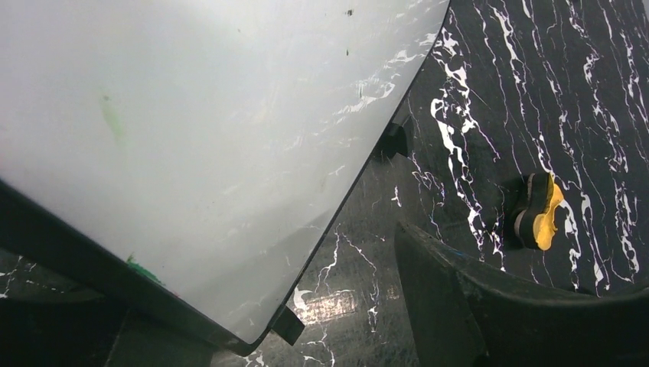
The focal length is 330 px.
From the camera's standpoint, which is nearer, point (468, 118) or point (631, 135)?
point (468, 118)

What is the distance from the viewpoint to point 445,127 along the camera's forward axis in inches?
11.56

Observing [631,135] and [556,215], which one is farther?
[631,135]

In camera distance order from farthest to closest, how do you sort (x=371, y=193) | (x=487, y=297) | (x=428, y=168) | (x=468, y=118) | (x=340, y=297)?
1. (x=468, y=118)
2. (x=428, y=168)
3. (x=371, y=193)
4. (x=340, y=297)
5. (x=487, y=297)

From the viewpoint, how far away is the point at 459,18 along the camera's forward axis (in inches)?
13.19

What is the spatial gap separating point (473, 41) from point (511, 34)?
7.2 centimetres

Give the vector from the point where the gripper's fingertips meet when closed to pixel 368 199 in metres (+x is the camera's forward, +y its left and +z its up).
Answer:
(0.095, -0.039, 0.008)

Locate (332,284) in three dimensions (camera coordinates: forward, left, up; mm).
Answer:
(219, -9, -65)

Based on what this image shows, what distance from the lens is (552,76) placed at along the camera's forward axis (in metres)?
0.388

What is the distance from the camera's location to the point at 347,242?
0.230m

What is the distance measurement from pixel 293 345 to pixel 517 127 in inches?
12.04

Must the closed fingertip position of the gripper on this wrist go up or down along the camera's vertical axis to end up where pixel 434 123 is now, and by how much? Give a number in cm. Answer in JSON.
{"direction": "up", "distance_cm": 7.3}

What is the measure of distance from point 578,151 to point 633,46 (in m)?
0.283

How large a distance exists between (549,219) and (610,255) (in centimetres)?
14.9

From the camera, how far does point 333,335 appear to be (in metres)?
0.212

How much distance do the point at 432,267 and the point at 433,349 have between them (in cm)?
2.4

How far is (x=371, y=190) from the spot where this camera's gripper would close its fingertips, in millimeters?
107

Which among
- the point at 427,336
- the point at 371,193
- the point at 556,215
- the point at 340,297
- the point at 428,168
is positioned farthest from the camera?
the point at 556,215

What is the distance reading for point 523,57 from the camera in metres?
0.370

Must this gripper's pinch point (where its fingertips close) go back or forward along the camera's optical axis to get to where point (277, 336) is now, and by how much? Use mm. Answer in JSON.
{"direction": "forward", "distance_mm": 48}

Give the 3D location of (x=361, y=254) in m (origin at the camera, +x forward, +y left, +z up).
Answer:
(0.233, -0.030, -0.047)

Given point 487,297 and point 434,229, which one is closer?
point 487,297

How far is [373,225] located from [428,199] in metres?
0.058

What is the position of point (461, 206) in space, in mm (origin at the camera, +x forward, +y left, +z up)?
(282, -122, -17)

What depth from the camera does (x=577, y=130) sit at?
38.8 cm

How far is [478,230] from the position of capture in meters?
0.286

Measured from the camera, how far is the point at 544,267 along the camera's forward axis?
314 millimetres
